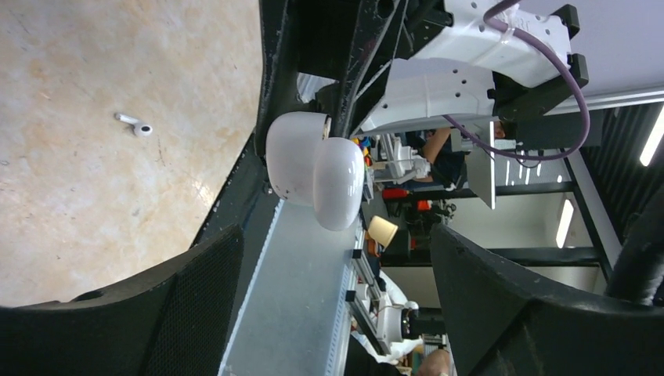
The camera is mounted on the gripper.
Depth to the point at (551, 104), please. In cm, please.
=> 41.2 centimetres
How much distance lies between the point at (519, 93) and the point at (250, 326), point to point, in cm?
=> 47.4 centimetres
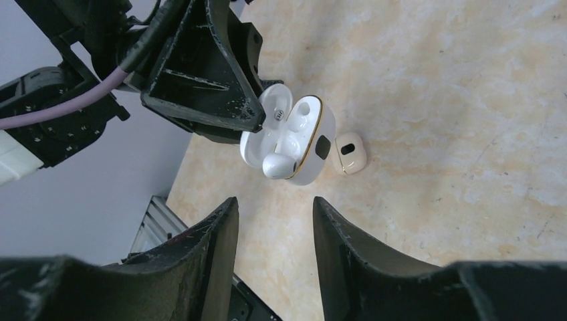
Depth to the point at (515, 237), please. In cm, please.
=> 26.1 centimetres
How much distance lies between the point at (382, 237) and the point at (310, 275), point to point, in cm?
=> 11.3 centimetres
